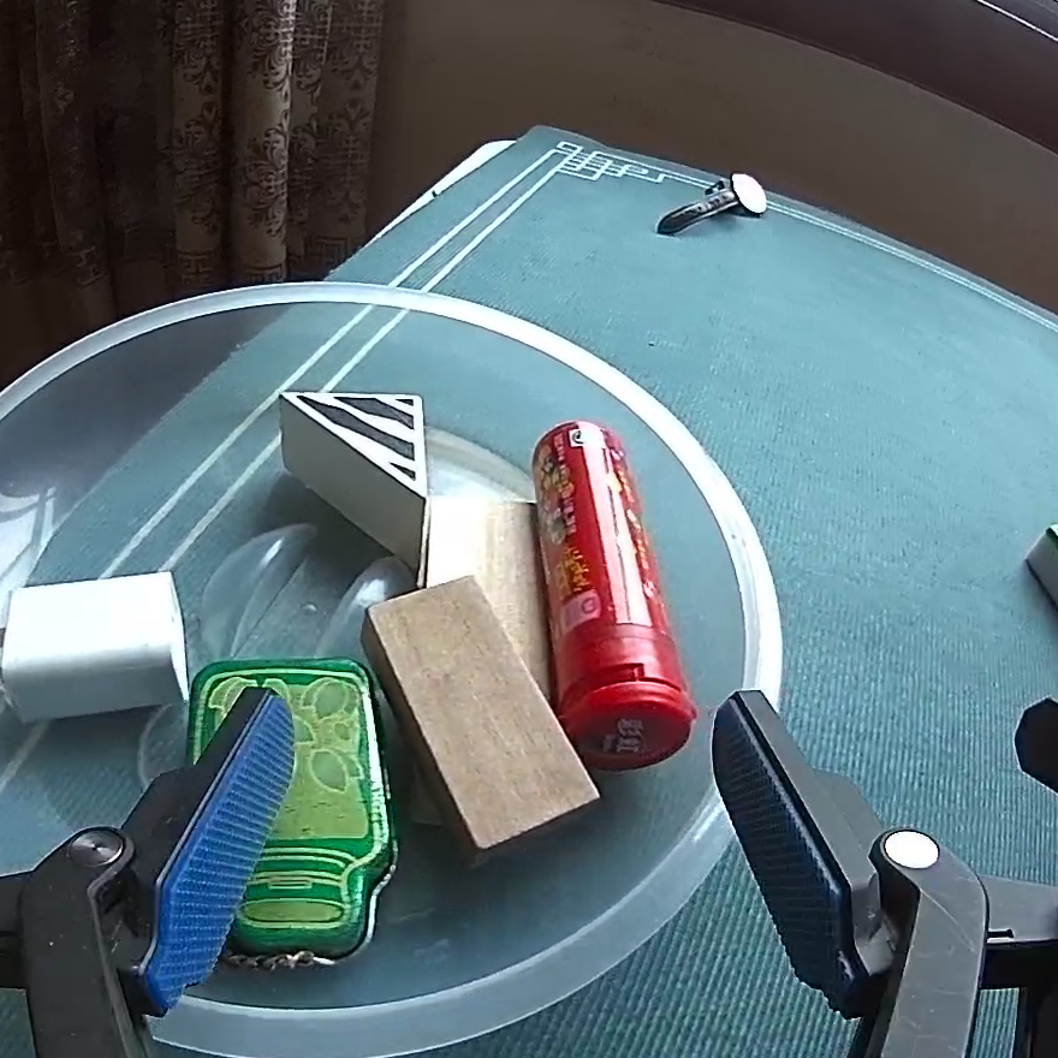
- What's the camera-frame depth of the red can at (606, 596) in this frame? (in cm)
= 16.0
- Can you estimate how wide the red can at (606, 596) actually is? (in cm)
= 2.7
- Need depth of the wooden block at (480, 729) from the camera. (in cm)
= 14.0
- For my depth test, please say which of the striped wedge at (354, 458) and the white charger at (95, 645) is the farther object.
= striped wedge
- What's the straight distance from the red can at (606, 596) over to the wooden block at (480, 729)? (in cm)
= 4.1
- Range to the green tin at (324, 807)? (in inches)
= 5.0
